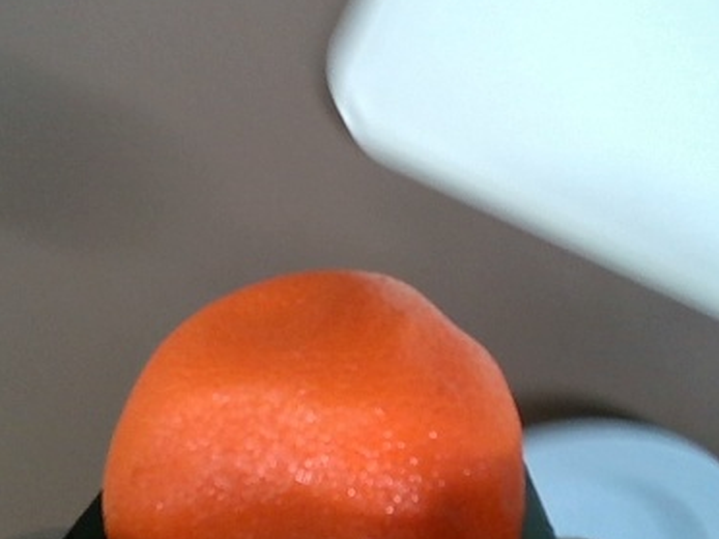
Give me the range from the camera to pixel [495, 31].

33.4 centimetres.

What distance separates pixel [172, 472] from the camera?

12.2 centimetres.

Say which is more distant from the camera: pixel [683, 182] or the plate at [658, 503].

The plate at [658, 503].

